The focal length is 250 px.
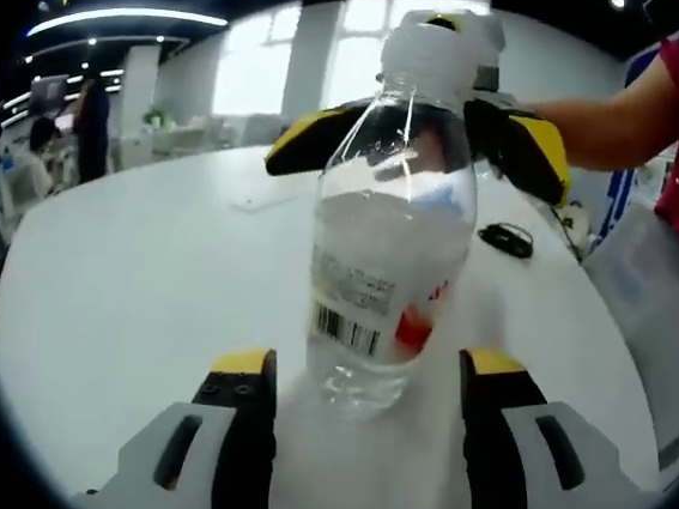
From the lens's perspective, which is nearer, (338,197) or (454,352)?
(338,197)

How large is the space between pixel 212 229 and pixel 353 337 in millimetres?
283

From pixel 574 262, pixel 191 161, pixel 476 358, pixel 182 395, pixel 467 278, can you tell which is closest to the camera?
pixel 476 358

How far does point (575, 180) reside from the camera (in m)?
1.491

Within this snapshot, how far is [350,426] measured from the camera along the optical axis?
0.118 m

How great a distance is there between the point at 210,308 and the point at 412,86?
0.199 metres

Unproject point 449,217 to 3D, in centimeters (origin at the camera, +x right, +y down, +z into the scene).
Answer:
(2.9, -1.0, 6.3)

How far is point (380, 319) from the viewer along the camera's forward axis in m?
0.075

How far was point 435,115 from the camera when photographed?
6.1 centimetres

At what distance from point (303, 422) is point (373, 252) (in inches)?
4.36

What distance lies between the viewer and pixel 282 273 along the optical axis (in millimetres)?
241

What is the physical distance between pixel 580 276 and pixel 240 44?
15.402 feet

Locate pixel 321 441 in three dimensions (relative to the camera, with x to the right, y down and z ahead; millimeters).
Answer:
(-12, 99, 109)

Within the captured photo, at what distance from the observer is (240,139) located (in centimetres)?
250.4

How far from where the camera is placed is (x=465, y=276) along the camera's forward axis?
27.4 cm

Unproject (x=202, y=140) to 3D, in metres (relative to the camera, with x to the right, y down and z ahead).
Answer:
(-1.493, -1.179, 2.237)

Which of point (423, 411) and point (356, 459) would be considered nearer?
point (356, 459)

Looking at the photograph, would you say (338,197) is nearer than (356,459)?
Yes

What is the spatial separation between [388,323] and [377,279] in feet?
0.054

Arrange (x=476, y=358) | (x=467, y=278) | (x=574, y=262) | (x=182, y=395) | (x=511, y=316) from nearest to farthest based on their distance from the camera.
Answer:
(x=476, y=358) < (x=182, y=395) < (x=511, y=316) < (x=467, y=278) < (x=574, y=262)

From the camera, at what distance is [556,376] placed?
0.452 ft

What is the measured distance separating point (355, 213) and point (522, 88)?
2675mm

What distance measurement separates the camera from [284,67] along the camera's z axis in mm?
2645
